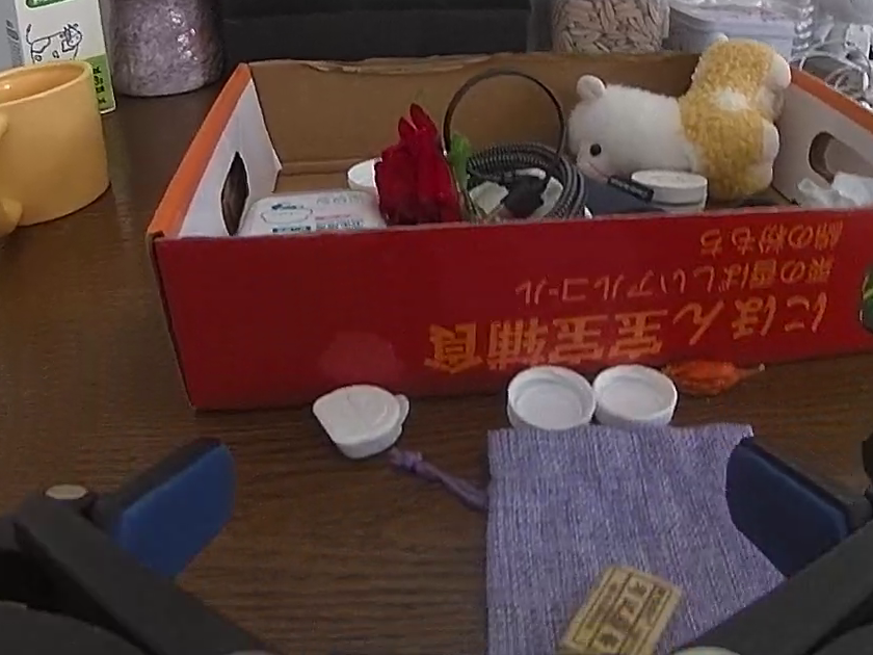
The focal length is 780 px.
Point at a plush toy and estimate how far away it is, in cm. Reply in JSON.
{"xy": [720, 133], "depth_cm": 39.4}
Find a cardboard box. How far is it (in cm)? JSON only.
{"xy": [420, 307], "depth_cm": 25.1}
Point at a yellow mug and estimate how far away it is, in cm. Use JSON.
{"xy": [27, 124], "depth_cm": 37.2}
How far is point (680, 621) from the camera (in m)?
0.186
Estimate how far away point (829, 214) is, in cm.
25.7
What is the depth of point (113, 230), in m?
0.395
